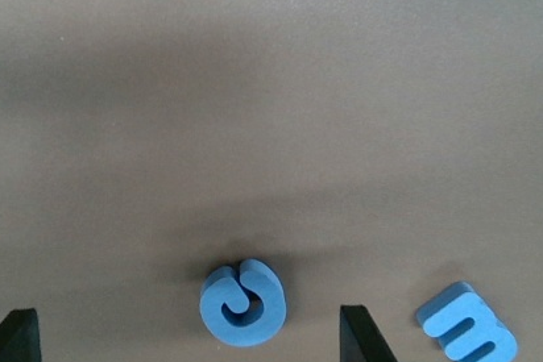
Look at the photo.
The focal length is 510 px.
Query: With left and right reversed by mistake, which of the M-shaped blue letter near (468, 331) or the round blue letter near (244, 303) would be picked as 'the one on the right'?
Options: the M-shaped blue letter | the round blue letter
Result: the round blue letter
Query: Which side of the round blue letter near (244, 303), left or right in the camera view, faces away from the M-shaped blue letter near (468, 331)?
Options: left | right
Result: left
